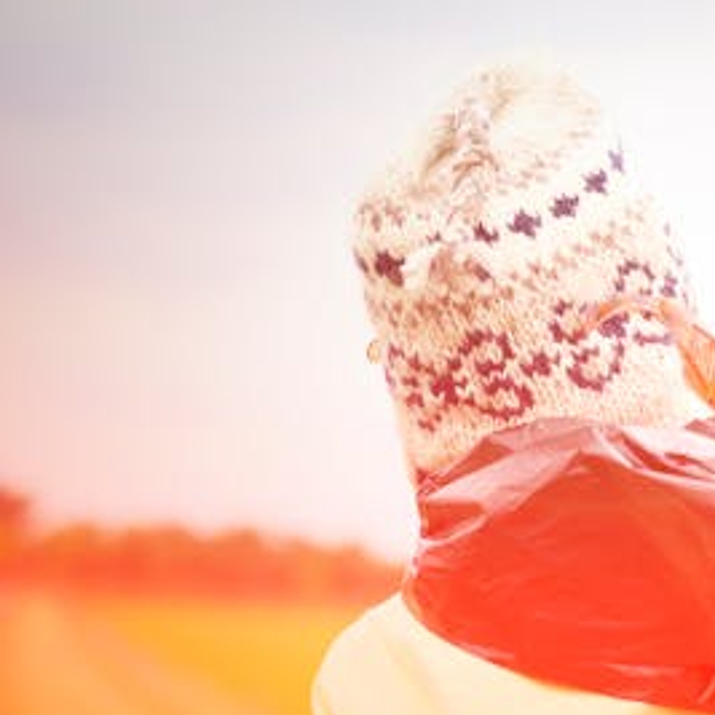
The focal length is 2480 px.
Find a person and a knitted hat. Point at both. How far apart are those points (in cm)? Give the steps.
Person: pixel (539, 354), depth ≈ 151.5 cm
Knitted hat: pixel (515, 269), depth ≈ 150.8 cm
Difference in the image plane ≈ 5.4 cm
Depth difference = 151.5 − 150.8 = 0.7 cm
Distance = √(difference in the image plane² + depth difference²) = √(5.4² + 0.7²) = 5.4 cm
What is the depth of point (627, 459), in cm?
145.3
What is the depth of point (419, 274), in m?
1.477
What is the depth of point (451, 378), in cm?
153.1
